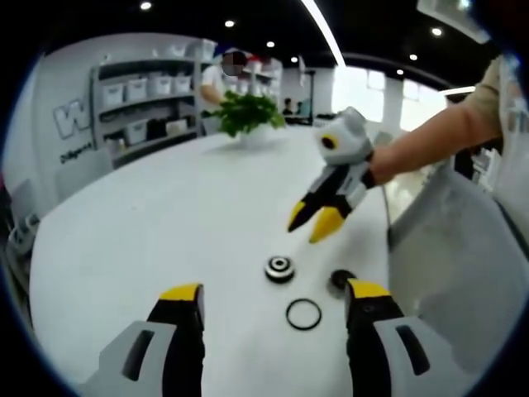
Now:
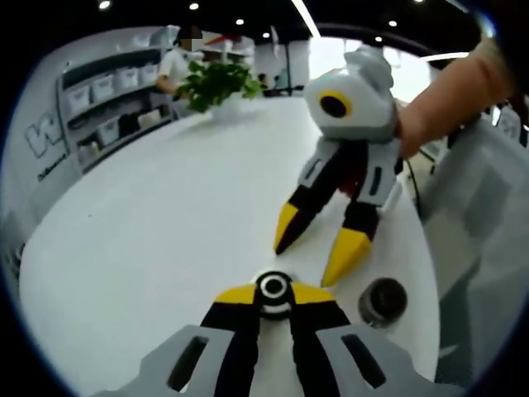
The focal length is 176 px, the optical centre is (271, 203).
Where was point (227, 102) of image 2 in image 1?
[255, 131]
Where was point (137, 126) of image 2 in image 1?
[164, 133]
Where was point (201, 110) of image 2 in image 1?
[231, 134]
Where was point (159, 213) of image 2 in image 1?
[202, 214]
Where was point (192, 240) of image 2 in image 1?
[229, 233]
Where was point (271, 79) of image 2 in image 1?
[295, 105]
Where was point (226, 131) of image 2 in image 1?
[252, 157]
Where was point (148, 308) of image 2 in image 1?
[195, 270]
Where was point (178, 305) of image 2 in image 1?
[218, 268]
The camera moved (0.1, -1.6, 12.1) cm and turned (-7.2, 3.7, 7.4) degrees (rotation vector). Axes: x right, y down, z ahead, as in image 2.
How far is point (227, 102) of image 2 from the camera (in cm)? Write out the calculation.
Same point in image 1: (255, 131)
Lens distortion: too large to triangulate
Depth: about 62.0 cm
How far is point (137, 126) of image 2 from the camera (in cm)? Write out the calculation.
Same point in image 1: (164, 133)
Lens distortion: too large to triangulate
Depth: about 153.0 cm
